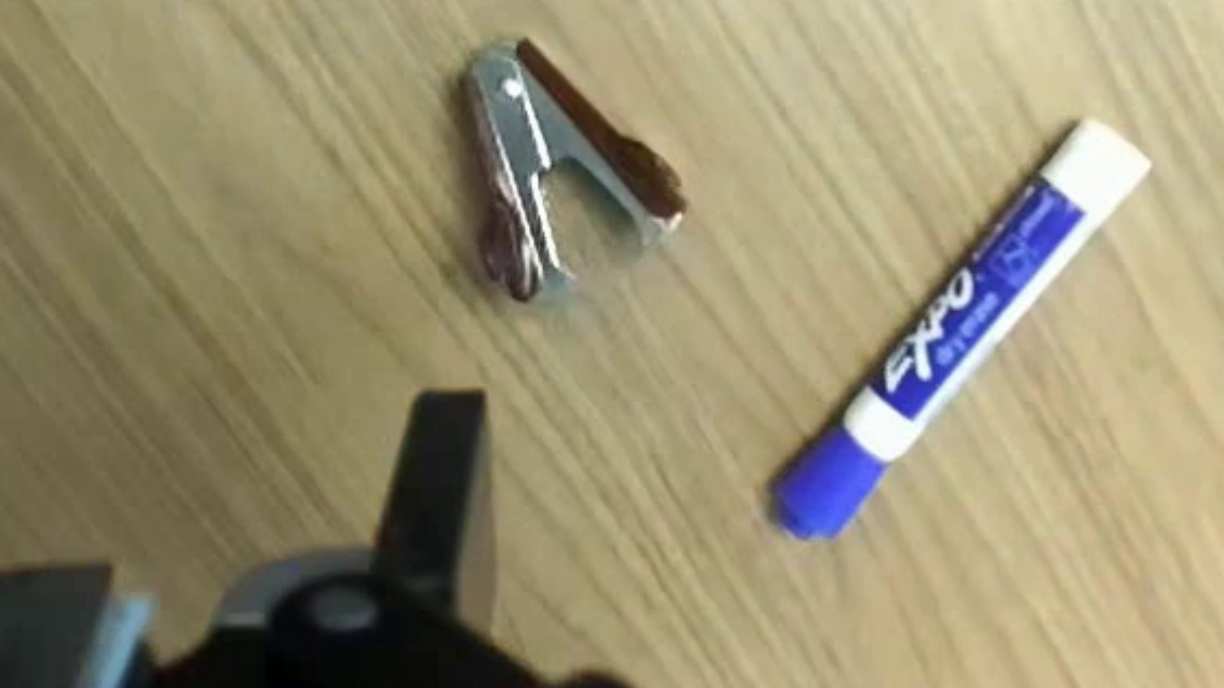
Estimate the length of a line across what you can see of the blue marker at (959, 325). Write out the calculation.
Physical size ≈ 13.0 cm
Edges: (785, 529), (1120, 139)
Apparent size = √((1120 - 785)² + (529 - 139)²) = 514 px
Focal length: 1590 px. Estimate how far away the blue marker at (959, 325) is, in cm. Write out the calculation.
Distance = focal length × physical size / apparent size = 1590 × 13.0 / 514 = 40.2 cm
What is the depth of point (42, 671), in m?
0.104
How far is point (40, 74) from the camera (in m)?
0.377
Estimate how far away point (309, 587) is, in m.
0.115
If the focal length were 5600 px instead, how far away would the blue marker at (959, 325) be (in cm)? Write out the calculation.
Distance = focal length × physical size / apparent size = 5600 × 13.0 / 514 = 141.6 cm
